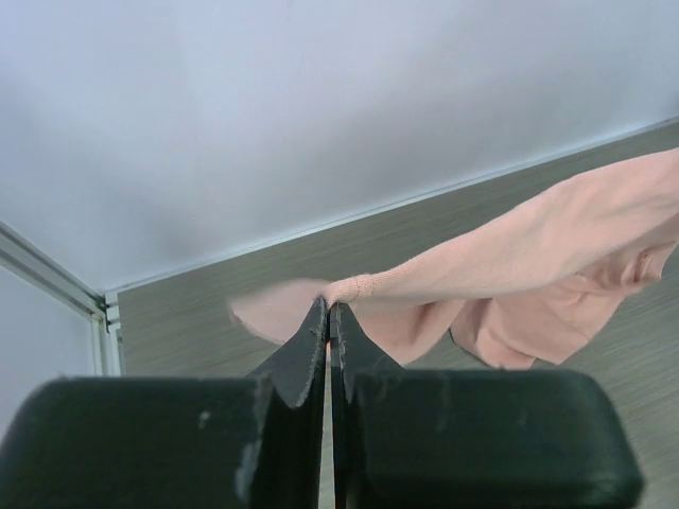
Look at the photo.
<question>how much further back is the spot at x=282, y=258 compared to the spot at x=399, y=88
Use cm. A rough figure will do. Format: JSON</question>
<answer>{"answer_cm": 16}</answer>
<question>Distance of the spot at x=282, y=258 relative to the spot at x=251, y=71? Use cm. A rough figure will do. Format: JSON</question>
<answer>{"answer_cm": 32}</answer>
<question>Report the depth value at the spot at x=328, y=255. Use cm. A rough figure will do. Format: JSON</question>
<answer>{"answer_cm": 69}</answer>
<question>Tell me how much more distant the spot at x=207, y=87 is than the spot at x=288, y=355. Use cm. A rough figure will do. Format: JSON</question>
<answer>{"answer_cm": 34}</answer>
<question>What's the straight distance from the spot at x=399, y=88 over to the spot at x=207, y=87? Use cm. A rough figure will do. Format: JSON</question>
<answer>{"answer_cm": 24}</answer>
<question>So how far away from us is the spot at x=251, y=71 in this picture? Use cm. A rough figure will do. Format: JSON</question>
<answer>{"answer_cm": 44}</answer>
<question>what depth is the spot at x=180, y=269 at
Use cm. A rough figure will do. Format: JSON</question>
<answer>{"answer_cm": 68}</answer>
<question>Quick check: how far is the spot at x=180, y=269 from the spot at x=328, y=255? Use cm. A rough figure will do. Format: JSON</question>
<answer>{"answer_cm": 24}</answer>
